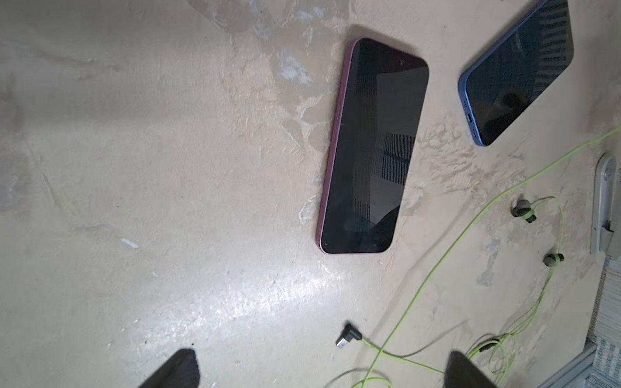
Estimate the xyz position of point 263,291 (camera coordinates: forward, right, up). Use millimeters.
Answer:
(206, -34, -66)

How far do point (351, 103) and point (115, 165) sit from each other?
143 millimetres

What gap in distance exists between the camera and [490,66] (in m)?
0.241

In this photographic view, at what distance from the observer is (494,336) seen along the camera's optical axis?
0.345 m

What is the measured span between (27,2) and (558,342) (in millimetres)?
669

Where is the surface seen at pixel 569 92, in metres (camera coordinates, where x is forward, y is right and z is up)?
(0.302, 0.285, 0.105)

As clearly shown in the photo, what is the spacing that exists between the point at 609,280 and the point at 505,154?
0.418 m

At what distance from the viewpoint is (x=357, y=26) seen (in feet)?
0.632

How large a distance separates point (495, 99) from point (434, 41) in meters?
0.083

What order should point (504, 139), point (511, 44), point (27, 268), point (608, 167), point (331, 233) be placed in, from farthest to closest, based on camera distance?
point (608, 167)
point (504, 139)
point (511, 44)
point (331, 233)
point (27, 268)

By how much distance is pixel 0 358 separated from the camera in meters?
0.155

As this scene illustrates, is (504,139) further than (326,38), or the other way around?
(504,139)

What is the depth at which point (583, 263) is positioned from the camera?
1.321ft

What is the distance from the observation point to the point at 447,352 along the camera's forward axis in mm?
311

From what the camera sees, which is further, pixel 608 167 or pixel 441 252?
pixel 608 167

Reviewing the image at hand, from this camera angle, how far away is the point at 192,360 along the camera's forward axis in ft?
0.308

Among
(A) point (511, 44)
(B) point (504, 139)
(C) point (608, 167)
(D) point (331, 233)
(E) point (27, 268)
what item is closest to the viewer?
(E) point (27, 268)

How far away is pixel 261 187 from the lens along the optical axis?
0.190 metres

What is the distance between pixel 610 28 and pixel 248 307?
46.6 cm

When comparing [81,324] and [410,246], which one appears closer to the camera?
[81,324]

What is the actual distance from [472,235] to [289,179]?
20.7cm

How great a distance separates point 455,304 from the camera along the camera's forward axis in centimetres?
29.8

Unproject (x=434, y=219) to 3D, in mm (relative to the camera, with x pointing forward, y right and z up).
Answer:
(258, 115, -23)
